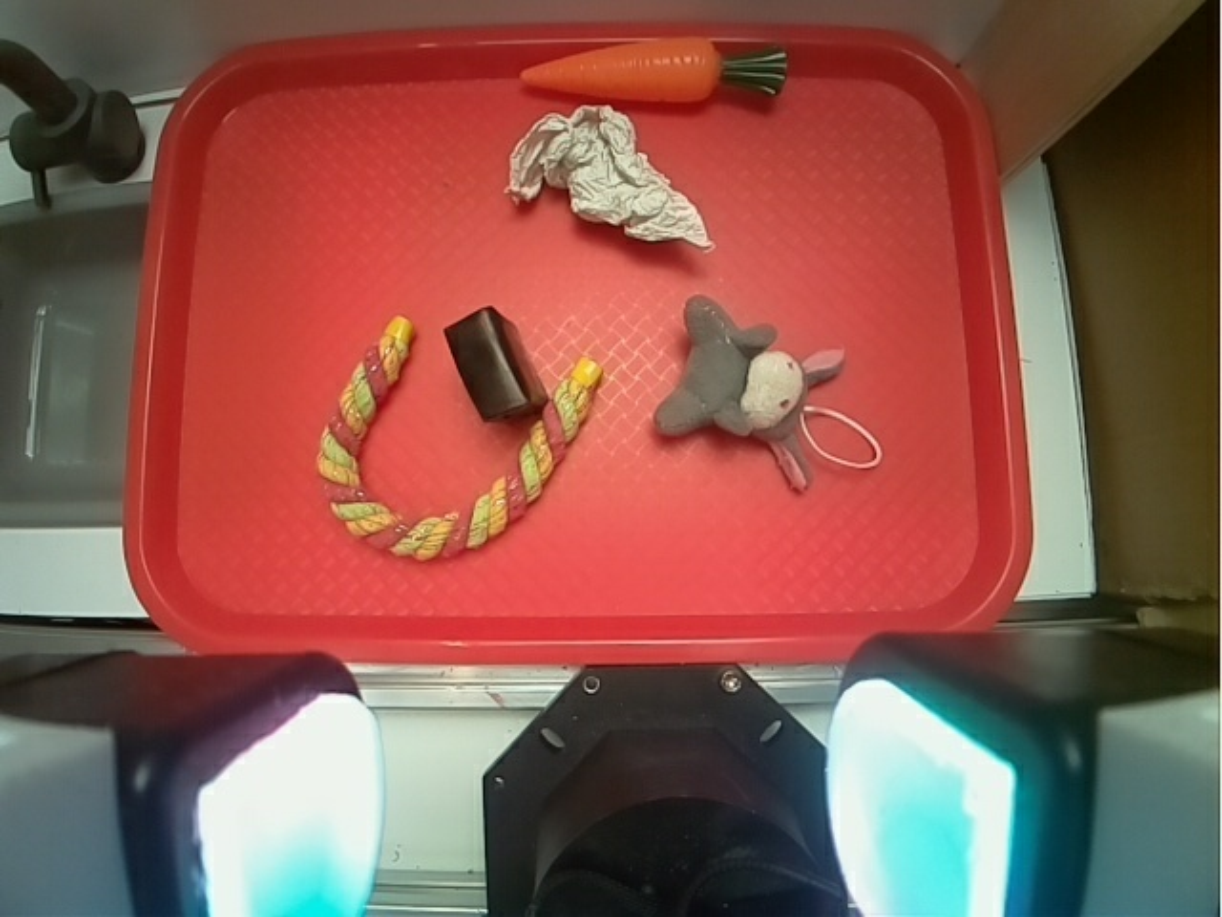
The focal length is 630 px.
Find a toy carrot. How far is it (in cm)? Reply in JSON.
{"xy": [652, 73], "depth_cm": 30.1}
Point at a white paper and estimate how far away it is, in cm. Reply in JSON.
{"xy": [604, 172], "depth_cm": 29.4}
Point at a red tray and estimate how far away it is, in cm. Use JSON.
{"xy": [287, 172], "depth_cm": 31.4}
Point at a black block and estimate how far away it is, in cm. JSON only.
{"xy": [493, 363], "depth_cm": 26.5}
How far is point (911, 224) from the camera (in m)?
0.307
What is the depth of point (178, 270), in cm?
30.6
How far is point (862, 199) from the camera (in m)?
0.308
